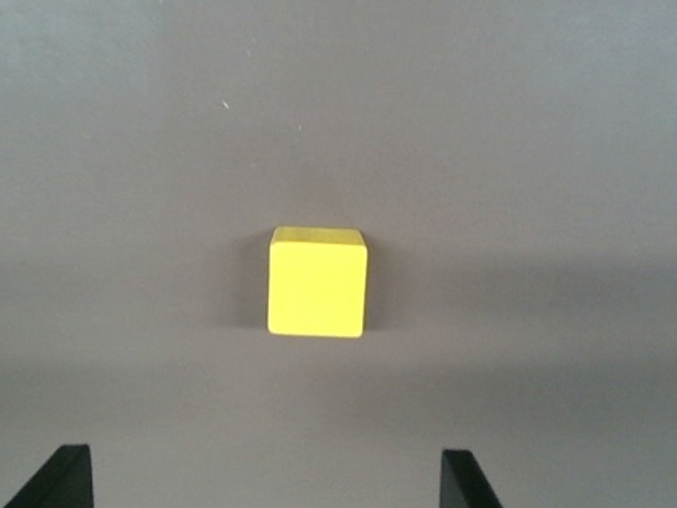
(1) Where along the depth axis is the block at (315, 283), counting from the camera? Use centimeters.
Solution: 30.2 cm
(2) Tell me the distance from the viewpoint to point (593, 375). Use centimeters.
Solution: 37.4 cm
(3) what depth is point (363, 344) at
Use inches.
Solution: 14.4 in
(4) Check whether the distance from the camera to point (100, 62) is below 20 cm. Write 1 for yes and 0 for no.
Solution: 0
